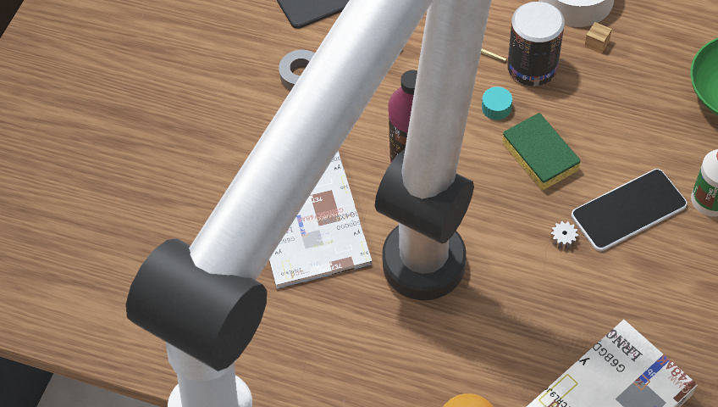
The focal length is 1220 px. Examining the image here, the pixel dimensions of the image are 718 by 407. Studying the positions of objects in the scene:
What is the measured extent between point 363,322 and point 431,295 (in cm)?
9.6

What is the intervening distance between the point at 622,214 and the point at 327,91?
71.1 cm

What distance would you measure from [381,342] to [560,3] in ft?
1.959

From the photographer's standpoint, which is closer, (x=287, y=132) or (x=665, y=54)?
(x=287, y=132)

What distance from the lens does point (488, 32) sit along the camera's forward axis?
73.06 inches

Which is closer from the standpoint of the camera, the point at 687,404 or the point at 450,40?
the point at 450,40

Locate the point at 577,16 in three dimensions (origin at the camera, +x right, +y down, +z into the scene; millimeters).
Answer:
(327, -280, 1834)

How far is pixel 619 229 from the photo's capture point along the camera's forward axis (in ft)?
5.436

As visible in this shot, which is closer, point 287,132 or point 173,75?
point 287,132

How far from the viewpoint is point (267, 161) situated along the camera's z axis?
3.529 feet

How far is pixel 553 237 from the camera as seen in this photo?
1.646 m

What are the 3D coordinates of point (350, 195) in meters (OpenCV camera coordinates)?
(-0.012, -0.011, 1.699)

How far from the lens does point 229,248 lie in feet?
3.476

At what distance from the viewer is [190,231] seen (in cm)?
169.3

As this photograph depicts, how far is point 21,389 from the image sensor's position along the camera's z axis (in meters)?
2.286

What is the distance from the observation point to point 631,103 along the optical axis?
5.825ft

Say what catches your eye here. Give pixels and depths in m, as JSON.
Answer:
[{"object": "can", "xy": [535, 43], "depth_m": 1.711}, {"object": "cap", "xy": [496, 103], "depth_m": 1.757}]

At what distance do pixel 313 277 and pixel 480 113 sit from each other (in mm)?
357
